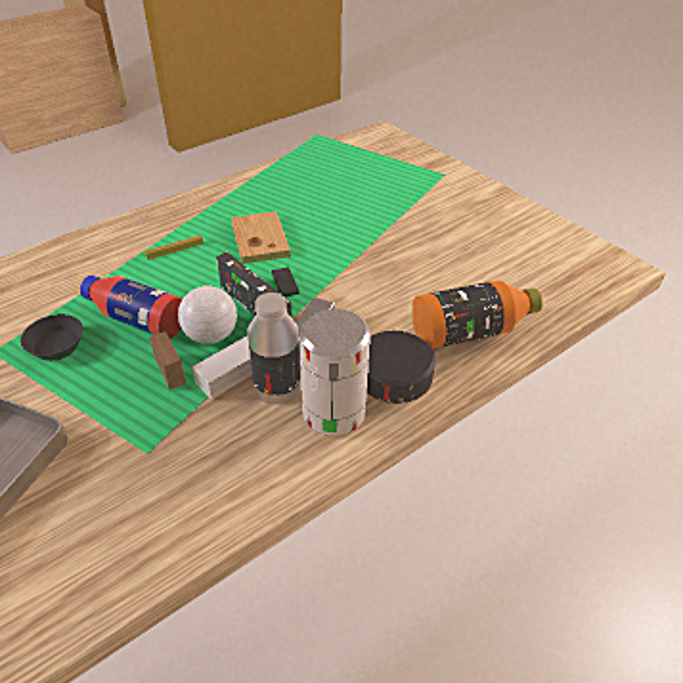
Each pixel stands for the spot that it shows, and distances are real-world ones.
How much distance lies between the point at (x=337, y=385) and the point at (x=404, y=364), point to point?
Approx. 11.2 cm
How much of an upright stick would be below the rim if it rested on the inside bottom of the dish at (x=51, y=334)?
Approx. 1.7 cm
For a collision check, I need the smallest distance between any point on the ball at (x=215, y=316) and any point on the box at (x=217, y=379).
Approx. 1.9 cm
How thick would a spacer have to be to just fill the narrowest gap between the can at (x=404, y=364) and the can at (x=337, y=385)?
Approx. 1.0 cm
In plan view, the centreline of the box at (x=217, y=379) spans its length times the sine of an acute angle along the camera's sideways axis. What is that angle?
Approx. 47 degrees
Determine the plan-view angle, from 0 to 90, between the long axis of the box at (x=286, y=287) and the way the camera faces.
Approx. 20 degrees
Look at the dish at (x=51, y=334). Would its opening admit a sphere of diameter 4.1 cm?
Yep
